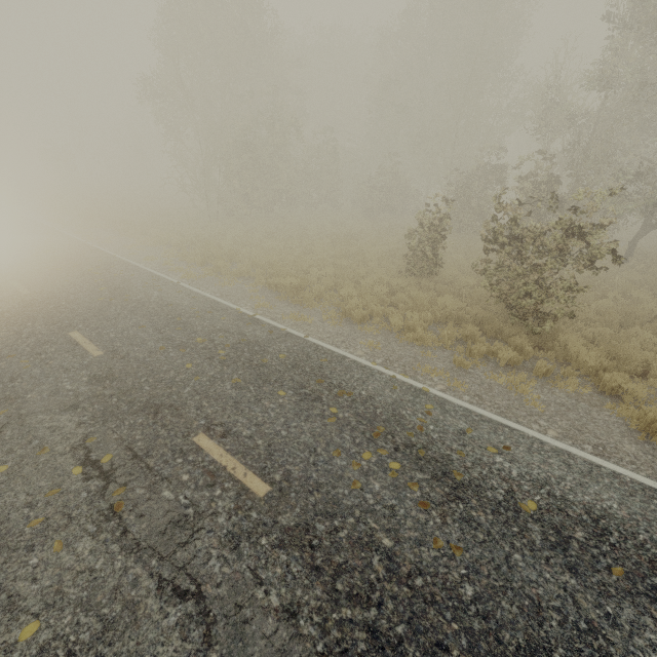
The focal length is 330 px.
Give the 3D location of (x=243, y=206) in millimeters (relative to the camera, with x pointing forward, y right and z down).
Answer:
(21156, -5454, -7834)

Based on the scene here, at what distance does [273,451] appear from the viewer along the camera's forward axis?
477 centimetres

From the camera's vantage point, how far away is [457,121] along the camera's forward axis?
21750 millimetres

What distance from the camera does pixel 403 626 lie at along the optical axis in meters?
3.02

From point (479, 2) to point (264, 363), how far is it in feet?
92.1

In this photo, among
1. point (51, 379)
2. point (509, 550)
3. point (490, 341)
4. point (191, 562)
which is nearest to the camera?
point (191, 562)

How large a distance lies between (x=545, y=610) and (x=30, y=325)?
10627 millimetres

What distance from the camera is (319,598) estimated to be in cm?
319

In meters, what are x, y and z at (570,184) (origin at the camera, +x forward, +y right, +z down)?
(17.03, 12.53, -7.48)

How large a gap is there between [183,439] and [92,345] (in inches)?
154

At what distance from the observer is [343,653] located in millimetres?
2846

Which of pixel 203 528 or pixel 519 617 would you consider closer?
pixel 519 617

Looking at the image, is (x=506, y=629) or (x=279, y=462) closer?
(x=506, y=629)

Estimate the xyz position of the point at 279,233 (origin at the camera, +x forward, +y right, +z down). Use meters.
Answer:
(18.98, -2.82, -5.49)

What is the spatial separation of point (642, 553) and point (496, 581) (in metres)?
1.87

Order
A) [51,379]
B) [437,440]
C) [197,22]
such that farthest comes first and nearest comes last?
[197,22] > [51,379] > [437,440]

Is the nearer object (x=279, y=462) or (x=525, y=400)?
(x=279, y=462)

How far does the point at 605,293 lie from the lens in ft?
40.0

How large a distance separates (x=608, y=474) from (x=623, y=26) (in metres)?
15.1

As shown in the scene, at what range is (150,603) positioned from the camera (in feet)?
10.2

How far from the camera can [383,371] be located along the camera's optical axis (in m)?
6.95

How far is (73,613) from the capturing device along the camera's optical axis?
3.04 m

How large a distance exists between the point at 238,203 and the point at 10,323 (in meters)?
15.5
